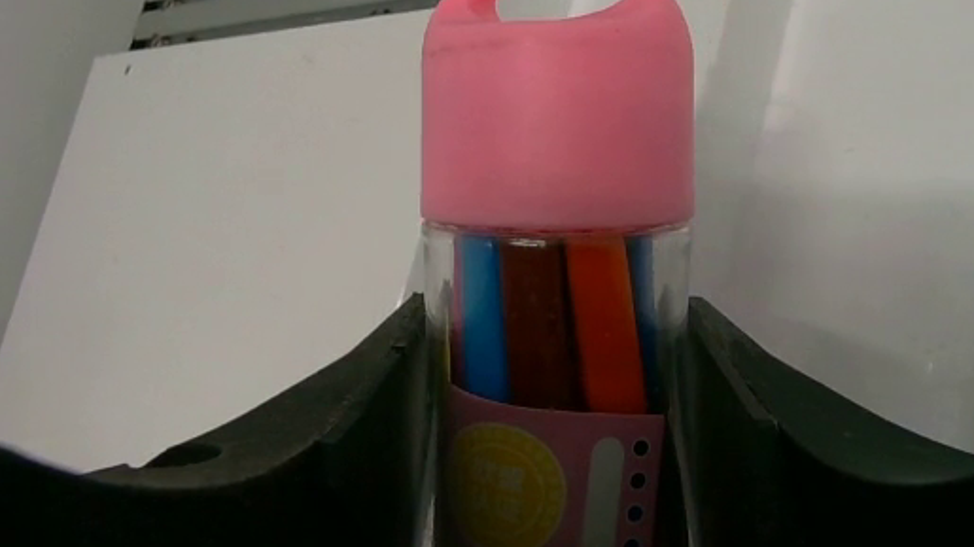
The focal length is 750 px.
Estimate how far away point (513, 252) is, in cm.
10.9
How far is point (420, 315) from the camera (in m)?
0.131
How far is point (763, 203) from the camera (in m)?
0.192
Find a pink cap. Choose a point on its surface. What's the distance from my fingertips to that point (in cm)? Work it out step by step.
Where the fingertips would meet: at (559, 312), depth ≈ 14.9 cm
Pink cap: at (556, 123), depth ≈ 10.7 cm
Ahead = object depth - fingertip depth = 10.7 - 14.9 = -4.2 cm
Right of the fingertips ≈ 0.0 cm
Down from the fingertips ≈ -3.3 cm
Distance = sqrt(ahead^2 + right^2 + down^2) = sqrt((-4.2)^2 + 0.0^2 + (-3.3)^2) = 5.3 cm
